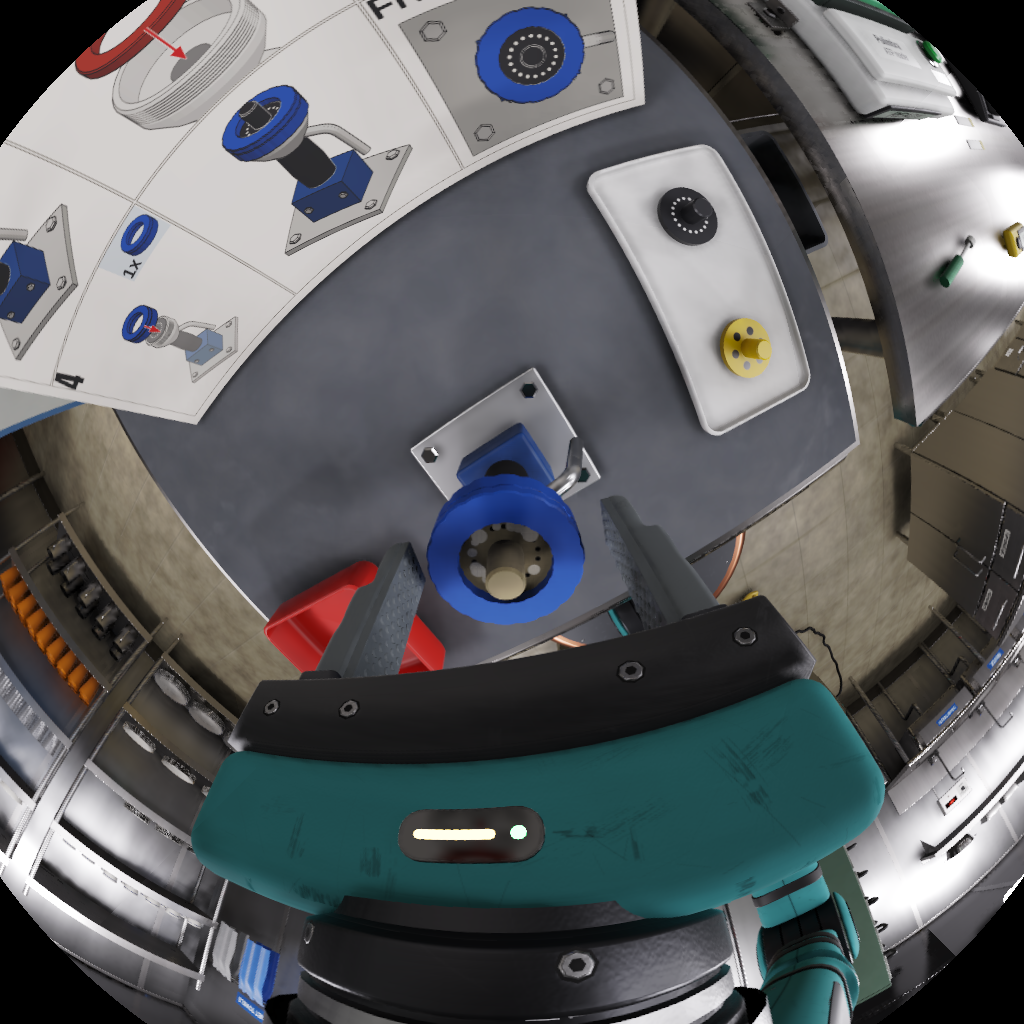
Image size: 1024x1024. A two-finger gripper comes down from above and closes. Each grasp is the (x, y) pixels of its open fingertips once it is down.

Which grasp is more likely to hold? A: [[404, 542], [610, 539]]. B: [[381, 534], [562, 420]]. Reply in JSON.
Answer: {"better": "A", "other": "slips"}

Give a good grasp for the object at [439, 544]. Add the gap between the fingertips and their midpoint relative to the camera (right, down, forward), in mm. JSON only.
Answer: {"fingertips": [[411, 539], [602, 539]], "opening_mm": 80, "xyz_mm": [-2, 12, 155]}

